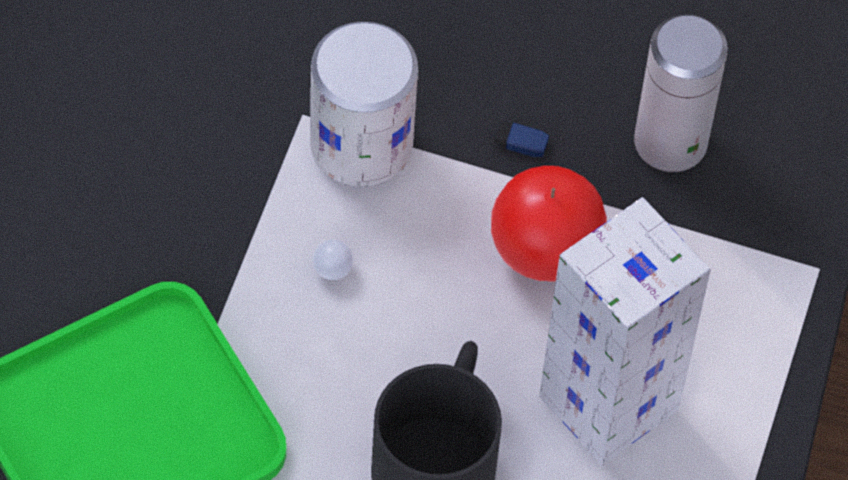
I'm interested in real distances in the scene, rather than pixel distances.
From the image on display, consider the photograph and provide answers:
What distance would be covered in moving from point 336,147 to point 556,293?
0.245 meters

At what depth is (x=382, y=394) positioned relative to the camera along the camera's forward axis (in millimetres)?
2263

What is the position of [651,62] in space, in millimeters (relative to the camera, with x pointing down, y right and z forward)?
(-123, 158, 2356)

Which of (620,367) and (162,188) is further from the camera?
(162,188)

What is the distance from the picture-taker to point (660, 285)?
2.174 m

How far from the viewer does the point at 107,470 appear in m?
2.314

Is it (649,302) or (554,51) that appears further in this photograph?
(554,51)

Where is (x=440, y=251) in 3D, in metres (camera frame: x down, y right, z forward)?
(0.008, 0.012, 2.412)

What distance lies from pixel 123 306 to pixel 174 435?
0.103 meters

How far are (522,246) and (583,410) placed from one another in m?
0.128

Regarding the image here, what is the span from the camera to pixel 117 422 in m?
2.332

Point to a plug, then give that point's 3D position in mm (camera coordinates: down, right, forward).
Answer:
(522,139), at (-72, 71, 2449)

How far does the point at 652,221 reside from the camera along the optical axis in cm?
219.7

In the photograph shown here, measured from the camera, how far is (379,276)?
2400 millimetres

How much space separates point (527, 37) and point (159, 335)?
0.365m

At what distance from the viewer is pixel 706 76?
2341 mm

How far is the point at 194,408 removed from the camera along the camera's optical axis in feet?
7.676

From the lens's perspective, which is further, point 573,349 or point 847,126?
point 847,126

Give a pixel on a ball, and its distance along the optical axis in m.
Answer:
(333, 259), 2.375 m
